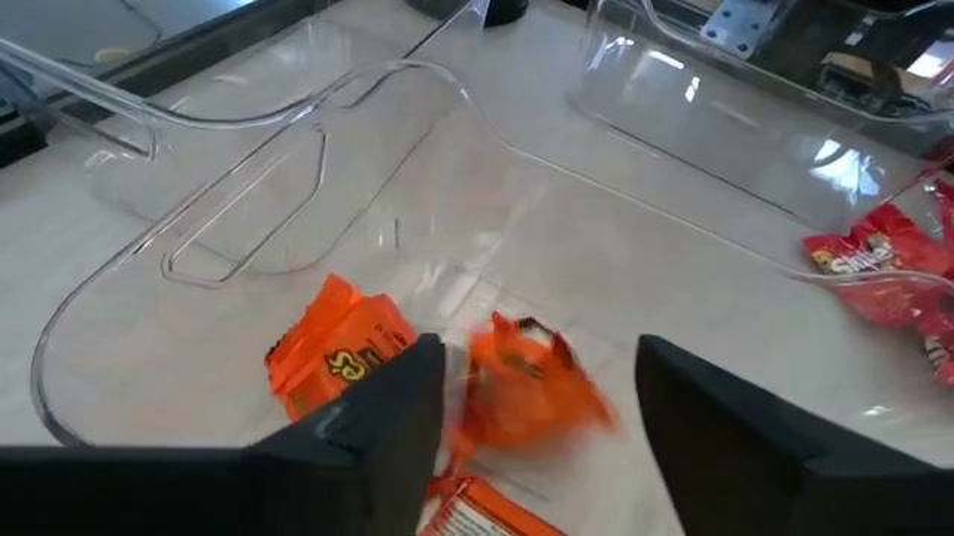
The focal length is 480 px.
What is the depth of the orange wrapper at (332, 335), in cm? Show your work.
True span ≈ 5.4 cm
Opposite edges: (270, 379), (388, 297)
Span in the image = √((388 - 270)² + (379 - 297)²) = 144 px
Distance = focal length × true span / span in the image = 480 × 5.4 / 144 = 18.0 cm
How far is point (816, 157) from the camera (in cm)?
39.0
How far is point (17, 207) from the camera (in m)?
0.249
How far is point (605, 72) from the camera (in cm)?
41.6
